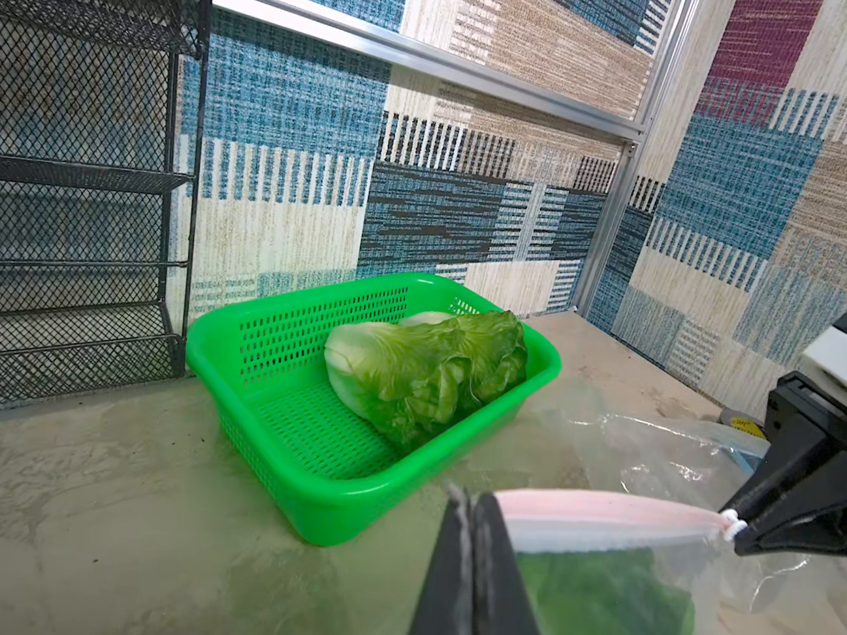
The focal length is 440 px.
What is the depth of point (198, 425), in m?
0.427
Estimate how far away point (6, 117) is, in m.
0.331
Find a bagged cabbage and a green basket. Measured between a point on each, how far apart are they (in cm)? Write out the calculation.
Bagged cabbage: pixel (418, 372), depth ≈ 43.5 cm
Green basket: pixel (340, 486), depth ≈ 29.7 cm
Difference across the image ≈ 5.4 cm
Depth difference = 43.5 − 29.7 = 13.8 cm
Total distance = √(difference across the image² + depth difference²) = √(5.4² + 13.8²) = 14.8 cm
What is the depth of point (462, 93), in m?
0.602
